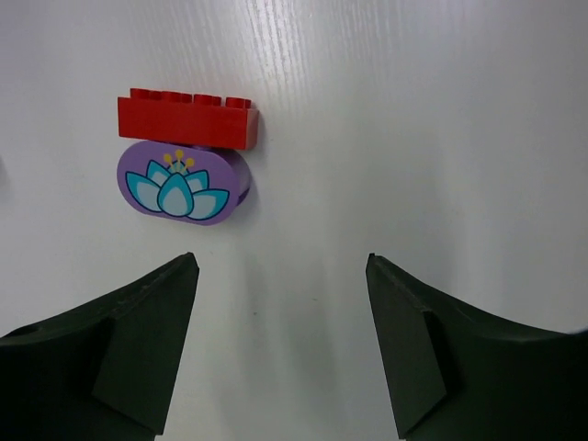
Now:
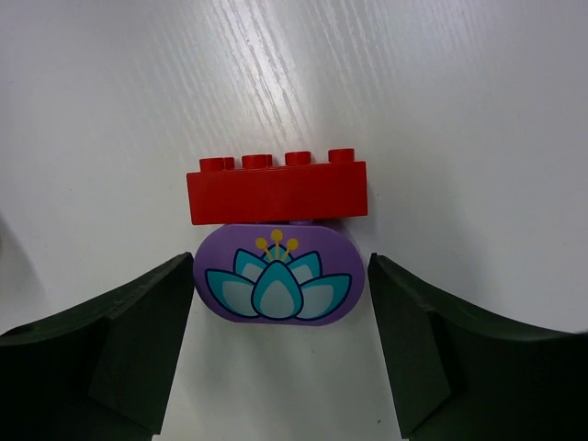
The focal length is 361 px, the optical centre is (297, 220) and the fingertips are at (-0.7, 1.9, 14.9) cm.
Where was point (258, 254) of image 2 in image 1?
[165, 166]
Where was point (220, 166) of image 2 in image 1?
[146, 96]
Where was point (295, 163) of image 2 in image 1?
[198, 103]
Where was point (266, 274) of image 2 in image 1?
[169, 181]
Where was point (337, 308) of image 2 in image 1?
[217, 214]
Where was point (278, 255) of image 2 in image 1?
[179, 169]
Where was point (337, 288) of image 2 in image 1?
[218, 199]
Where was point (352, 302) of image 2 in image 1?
[228, 211]
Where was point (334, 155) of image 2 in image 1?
[230, 102]
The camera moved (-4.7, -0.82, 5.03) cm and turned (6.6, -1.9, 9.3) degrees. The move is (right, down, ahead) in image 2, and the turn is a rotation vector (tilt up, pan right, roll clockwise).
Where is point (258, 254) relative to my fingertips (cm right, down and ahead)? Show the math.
In image 1: (165, 166)
Lens distortion: small
Without the rotation = (165, 166) rotated by (-6.6, 1.9, -9.3) degrees = (176, 229)
Shift in x = 176 - 258 = -82 px
Pixels from centre = 176 - 297 = -121 px
Depth = (focal length * move right - pixels from centre * move ahead) / shift = (361 * (-4.7) - (-121) * 5.03) / (-82) = (-1696.7 - (-608.63)) / (-82) = -1088.07 / (-82) = 13.3 cm
Right of the camera = (x - centre x) * depth / focal length = (258 - 297) * 13.3 / 361 = -1.4 cm
Down from the camera = (y - centre y) * depth / focal length = (254 - 220) * 13.3 / 361 = 1.3 cm
From the fingertips = (right, down, depth) - fingertips = (-1.4, 1.3, 13.3) - (-0.7, 1.9, 14.9) = (-0.7, -0.6, -1.6) cm
Would closing now pinch that exact spot? maybe
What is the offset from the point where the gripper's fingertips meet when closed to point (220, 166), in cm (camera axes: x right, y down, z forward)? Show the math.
In image 1: (146, 96)
Lens distortion: small
Without the rotation = (146, 96) rotated by (-6.6, 1.9, -9.3) degrees = (150, 166)
Shift in x = 150 - 220 = -70 px
Pixels from centre = 150 - 297 = -147 px
Depth = (focal length * move right - pixels from centre * move ahead) / shift = (361 * (-4.7) - (-147) * 5.03) / (-70) = (-1696.7 - (-739.41)) / (-70) = -957.29 / (-70) = 13.7 cm
Right of the camera = (x - centre x) * depth / focal length = (220 - 297) * 13.7 / 361 = -2.9 cm
Down from the camera = (y - centre y) * depth / focal length = (166 - 220) * 13.7 / 361 = -2.0 cm
From the fingertips = (right, down, depth) - fingertips = (-2.9, -2.0, 13.7) - (-0.7, 1.9, 14.9) = (-2.2, -3.9, -1.2) cm
Would closing now pinch that exact spot? no
